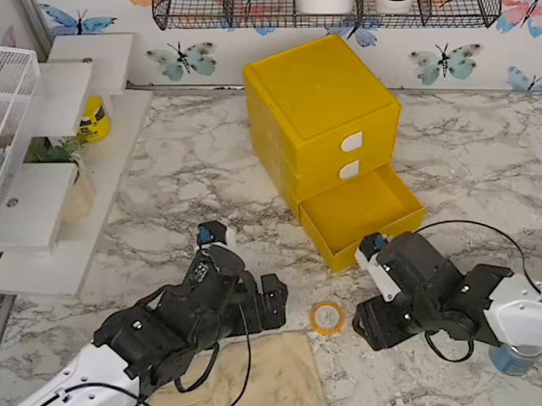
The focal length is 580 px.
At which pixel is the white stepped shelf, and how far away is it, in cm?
(36, 250), 96.7 cm
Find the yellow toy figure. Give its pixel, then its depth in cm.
(99, 125), 110.0 cm
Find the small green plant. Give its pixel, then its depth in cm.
(63, 148), 98.4 cm
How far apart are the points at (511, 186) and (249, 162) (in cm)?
50.1
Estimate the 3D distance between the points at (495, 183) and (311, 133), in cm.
41.8
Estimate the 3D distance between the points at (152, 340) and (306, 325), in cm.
38.4
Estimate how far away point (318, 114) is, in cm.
90.3
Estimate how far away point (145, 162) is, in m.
1.123
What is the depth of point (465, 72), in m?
1.239
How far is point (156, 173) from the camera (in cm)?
110.6
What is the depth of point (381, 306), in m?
0.780
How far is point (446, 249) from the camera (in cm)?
100.9
